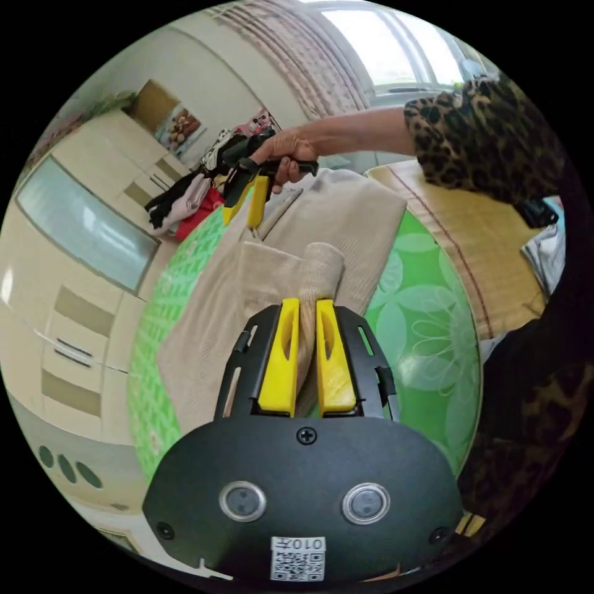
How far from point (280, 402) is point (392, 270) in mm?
183

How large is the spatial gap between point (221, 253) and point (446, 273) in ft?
1.419

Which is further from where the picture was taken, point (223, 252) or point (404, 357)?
point (223, 252)

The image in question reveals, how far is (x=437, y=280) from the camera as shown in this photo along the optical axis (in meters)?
0.156

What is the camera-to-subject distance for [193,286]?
419 millimetres

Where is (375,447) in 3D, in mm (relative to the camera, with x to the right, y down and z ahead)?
(24, 46, 41)

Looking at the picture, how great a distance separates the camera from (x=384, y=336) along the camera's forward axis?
0.540ft

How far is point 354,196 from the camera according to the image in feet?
0.841

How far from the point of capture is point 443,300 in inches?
5.72

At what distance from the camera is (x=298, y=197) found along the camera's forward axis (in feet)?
1.105

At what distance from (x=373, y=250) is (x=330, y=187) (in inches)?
7.70

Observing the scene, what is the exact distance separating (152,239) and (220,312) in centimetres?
128.2

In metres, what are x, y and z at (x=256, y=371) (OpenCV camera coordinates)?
(-0.020, 0.031, 0.074)

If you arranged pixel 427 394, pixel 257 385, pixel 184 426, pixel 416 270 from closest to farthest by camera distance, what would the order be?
pixel 257 385, pixel 427 394, pixel 416 270, pixel 184 426

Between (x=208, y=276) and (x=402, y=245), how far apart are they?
0.390 meters

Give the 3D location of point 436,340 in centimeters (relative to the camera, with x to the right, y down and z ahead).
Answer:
(13.5, 3.7, 13.8)

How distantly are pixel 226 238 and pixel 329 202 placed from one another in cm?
27.3

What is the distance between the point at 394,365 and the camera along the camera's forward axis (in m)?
0.149

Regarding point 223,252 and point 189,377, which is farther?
point 223,252

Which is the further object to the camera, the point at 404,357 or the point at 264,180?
the point at 264,180

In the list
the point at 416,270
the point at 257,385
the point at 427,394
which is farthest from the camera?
the point at 416,270

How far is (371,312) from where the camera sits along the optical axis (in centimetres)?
18.0

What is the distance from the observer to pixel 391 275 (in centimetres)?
18.1
